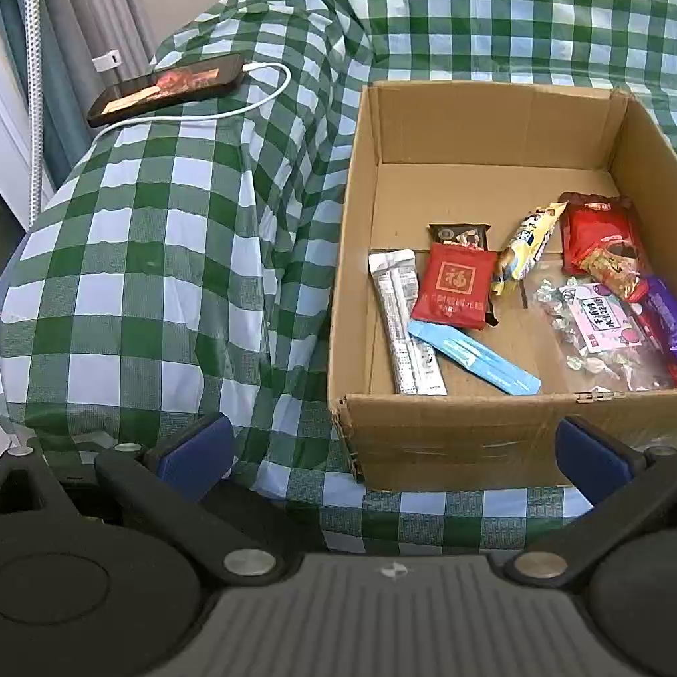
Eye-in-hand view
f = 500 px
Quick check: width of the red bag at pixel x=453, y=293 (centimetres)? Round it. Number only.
5
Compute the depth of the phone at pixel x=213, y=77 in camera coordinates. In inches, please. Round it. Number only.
16
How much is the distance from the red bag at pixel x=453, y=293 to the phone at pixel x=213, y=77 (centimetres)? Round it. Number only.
30
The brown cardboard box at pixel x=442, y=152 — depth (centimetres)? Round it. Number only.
52
